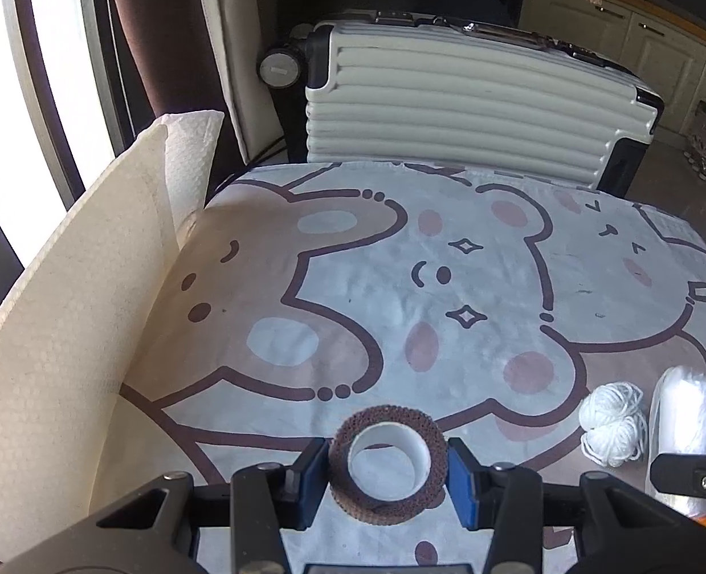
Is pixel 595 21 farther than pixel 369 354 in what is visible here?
Yes

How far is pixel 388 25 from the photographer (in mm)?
482

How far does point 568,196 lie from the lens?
0.526m

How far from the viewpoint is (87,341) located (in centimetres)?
27.6

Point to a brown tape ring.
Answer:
[387,465]

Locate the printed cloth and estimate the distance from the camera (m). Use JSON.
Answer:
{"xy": [445, 287], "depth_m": 0.407}

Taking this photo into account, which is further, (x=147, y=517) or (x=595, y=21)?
(x=595, y=21)

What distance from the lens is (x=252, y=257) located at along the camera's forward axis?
44.4 cm

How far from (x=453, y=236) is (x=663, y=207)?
86.5cm

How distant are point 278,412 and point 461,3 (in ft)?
2.208

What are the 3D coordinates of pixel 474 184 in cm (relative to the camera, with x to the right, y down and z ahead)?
(15.5, -13.7, 52.8)

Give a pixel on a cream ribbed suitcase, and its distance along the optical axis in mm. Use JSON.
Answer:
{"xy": [474, 105], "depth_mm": 494}

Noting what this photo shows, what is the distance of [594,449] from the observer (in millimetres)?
271

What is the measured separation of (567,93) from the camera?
1.508ft

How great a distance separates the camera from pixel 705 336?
36.9cm

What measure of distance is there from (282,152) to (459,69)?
28.1 centimetres

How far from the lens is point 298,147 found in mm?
615

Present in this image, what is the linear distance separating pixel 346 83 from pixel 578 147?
32.5cm

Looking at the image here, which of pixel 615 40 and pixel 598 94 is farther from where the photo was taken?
pixel 615 40

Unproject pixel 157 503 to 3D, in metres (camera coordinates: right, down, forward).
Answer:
(-0.046, 0.047, 0.080)
